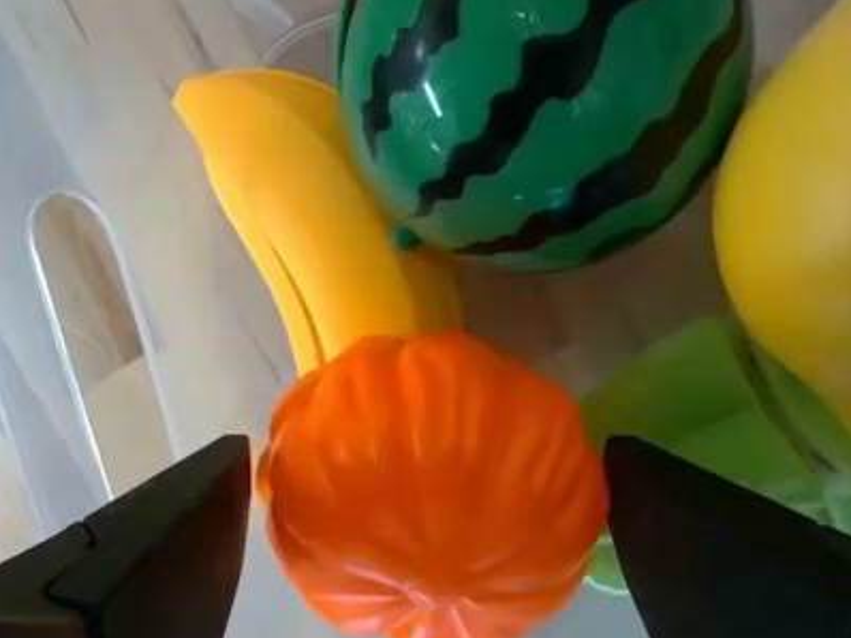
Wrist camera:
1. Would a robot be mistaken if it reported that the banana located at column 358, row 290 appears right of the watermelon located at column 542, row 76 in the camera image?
yes
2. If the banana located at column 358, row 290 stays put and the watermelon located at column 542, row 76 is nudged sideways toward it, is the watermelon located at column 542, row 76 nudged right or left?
left
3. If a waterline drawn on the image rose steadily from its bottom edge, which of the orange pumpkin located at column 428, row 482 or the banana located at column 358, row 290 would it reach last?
the banana
